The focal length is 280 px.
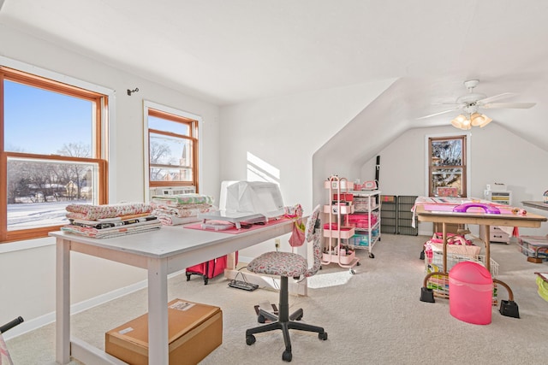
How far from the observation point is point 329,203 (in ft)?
13.3

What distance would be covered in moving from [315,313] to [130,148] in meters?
2.53

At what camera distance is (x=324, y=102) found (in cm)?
363

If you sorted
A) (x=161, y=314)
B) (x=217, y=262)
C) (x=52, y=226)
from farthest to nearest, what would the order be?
(x=217, y=262) → (x=52, y=226) → (x=161, y=314)

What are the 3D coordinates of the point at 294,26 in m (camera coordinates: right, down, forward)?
(0.16, -1.17, 2.08)

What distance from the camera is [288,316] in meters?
2.06

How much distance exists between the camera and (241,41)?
2312 mm

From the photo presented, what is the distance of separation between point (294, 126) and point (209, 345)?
281 cm

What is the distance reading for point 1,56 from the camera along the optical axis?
2.08 metres

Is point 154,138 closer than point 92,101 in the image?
No

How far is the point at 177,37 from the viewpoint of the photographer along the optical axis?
7.30 feet

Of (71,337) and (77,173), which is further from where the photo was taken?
(77,173)

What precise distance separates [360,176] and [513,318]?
4.34m

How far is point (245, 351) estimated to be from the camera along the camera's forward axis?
191 cm

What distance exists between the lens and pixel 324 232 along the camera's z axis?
3.90m

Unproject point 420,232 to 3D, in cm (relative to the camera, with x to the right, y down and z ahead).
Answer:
(311, 107, 587)

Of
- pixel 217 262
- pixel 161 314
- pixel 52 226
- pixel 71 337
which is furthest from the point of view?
pixel 217 262

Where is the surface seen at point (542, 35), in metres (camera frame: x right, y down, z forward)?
(2.12, -1.16, 2.19)

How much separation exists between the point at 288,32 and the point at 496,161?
5.38m

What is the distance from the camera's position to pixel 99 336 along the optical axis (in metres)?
2.11

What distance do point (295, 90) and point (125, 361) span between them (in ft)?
10.6

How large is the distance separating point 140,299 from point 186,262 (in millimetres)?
1854

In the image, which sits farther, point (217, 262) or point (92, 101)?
point (217, 262)
